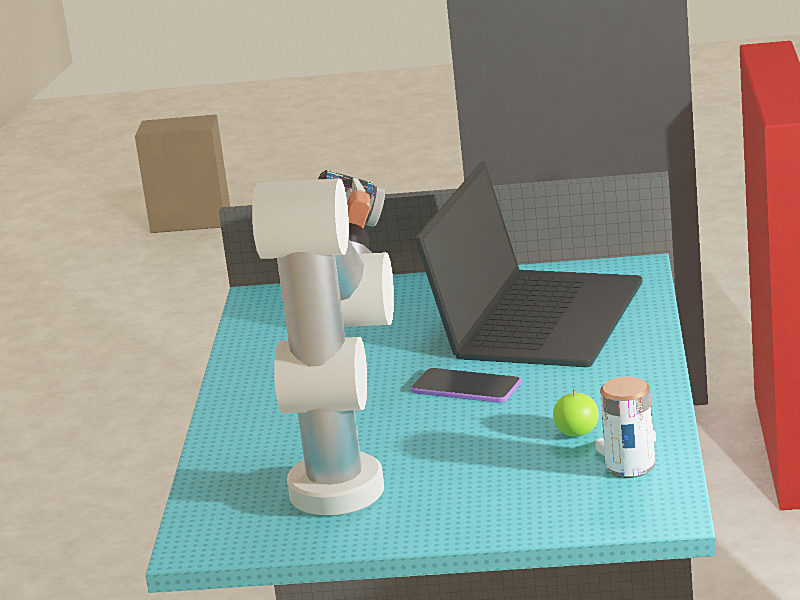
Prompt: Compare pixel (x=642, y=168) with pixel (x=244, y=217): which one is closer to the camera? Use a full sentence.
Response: Between pixel (x=642, y=168) and pixel (x=244, y=217), the one closer to the camera is pixel (x=244, y=217).

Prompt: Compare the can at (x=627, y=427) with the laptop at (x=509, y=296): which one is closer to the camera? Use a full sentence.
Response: Between the can at (x=627, y=427) and the laptop at (x=509, y=296), the one closer to the camera is the can.

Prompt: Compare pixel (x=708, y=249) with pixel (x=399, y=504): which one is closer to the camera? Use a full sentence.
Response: Between pixel (x=708, y=249) and pixel (x=399, y=504), the one closer to the camera is pixel (x=399, y=504).

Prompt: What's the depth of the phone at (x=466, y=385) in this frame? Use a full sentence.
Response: The range from the camera to the phone at (x=466, y=385) is 10.5 feet.

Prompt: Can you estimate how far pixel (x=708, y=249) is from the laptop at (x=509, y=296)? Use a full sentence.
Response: The laptop at (x=509, y=296) and pixel (x=708, y=249) are 8.5 feet apart.

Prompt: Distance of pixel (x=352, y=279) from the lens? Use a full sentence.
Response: The camera sees pixel (x=352, y=279) at a depth of 9.4 feet.

